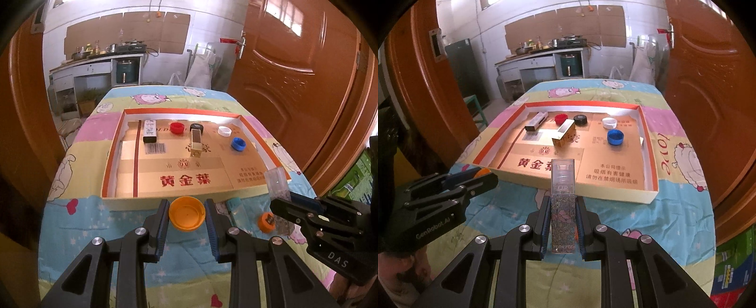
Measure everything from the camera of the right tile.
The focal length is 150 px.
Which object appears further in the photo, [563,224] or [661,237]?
[661,237]

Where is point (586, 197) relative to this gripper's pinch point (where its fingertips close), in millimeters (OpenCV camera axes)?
(29, 12, 63)

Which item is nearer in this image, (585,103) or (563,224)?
(563,224)

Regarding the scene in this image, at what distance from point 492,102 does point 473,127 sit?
2670 mm

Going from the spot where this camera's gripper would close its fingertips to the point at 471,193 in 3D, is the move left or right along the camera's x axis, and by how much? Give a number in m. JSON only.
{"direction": "left", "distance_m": 0.092}

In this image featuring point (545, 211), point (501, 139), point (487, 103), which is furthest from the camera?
point (487, 103)

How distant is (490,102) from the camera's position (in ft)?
8.236

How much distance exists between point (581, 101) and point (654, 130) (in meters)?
0.181

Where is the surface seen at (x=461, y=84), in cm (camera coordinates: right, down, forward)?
(-173.6, -130.8, 174.9)

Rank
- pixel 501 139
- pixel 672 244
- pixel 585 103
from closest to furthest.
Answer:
pixel 672 244 < pixel 501 139 < pixel 585 103

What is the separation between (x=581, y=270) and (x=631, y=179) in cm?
14.3

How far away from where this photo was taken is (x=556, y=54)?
134.2 centimetres

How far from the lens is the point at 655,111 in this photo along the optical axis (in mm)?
328

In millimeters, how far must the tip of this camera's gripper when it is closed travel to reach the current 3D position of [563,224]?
25

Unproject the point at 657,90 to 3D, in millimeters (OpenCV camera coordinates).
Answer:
(364, -278, 437)

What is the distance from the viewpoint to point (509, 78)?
5.516ft

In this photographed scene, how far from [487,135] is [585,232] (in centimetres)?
36.3

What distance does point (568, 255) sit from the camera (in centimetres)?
14.4

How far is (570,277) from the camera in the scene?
12.6 centimetres

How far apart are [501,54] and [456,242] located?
2751 millimetres

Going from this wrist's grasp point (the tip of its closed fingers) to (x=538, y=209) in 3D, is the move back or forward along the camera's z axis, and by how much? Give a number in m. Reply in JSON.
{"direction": "forward", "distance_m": 0.064}

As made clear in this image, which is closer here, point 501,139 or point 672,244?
point 672,244

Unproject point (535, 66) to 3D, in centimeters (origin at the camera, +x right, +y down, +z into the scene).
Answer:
(-34.3, -115.5, 147.3)

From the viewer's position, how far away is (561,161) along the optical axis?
0.124 metres

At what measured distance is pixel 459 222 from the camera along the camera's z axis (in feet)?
0.273

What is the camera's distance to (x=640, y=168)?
209 millimetres

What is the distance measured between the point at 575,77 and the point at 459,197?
1790 millimetres
